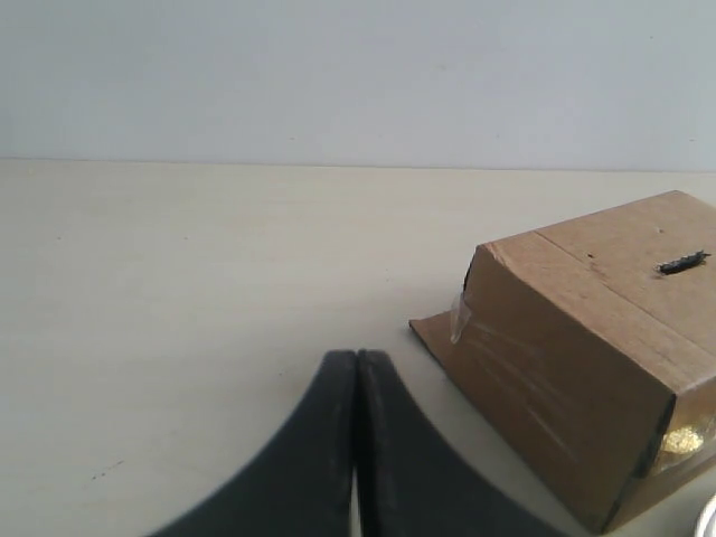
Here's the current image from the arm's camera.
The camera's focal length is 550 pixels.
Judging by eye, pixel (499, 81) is 25.5 inches from the camera.
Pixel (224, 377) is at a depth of 14.7 inches.
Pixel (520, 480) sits 12.4 inches from the camera.
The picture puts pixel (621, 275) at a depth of 12.2 inches.
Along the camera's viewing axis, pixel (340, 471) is 2.9 inches out.
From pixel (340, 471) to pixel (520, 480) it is 11.0 inches.
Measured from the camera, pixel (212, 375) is 14.7 inches away.
